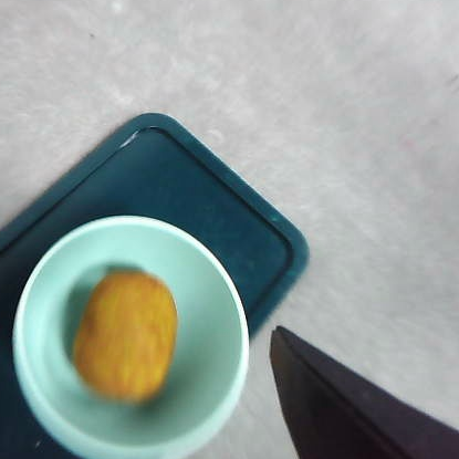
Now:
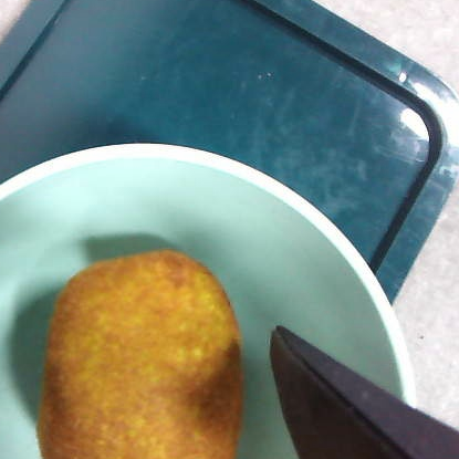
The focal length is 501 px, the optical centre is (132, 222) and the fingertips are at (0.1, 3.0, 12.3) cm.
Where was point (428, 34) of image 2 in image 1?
[297, 206]
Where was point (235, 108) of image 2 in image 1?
[192, 220]
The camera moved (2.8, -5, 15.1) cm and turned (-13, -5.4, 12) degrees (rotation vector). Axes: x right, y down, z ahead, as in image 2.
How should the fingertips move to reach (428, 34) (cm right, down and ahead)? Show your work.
In image 1: (297, 206)
Lens distortion: small
Without the rotation = (297, 206) rotated by (13, 5.4, -12) degrees = (339, 45)
Disparity in x = 339 - 428 = -89 px
Pixels from centre = 339 - 132 = 207 px
Depth = (focal length * move right - pixels from centre * move ahead) / disparity = (501 * 2.8 - 207 * 15.1) / (-89) = (1402.8 - 3125.7) / (-89) = -1722.9 / (-89) = 19.4 cm
Right of the camera = (x - centre x) * depth / focal length = (428 - 132) * 19.4 / 501 = 11.5 cm
Down from the camera = (y - centre y) * depth / focal length = (34 - 222) * 19.4 / 501 = -7.3 cm
From the fingertips = (right, down, depth) - fingertips = (11.5, -7.3, 19.4) - (0.1, 3.0, 12.3) = (11.4, -10.3, 7.1) cm
Between the fingers? no
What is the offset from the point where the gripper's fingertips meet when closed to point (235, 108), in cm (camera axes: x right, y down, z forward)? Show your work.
In image 1: (192, 220)
Lens distortion: small, but there's too little parallax to triangulate reliably
Estimated depth: about 18.4 cm
Right of the camera = (x - centre x) * depth / focal length = (235 - 132) * 18.4 / 501 = 3.8 cm
Down from the camera = (y - centre y) * depth / focal length = (108 - 222) * 18.4 / 501 = -4.2 cm
From the fingertips = (right, down, depth) - fingertips = (3.8, -4.2, 18.4) - (0.1, 3.0, 12.3) = (3.7, -7.2, 6.1) cm
Between the fingers? no
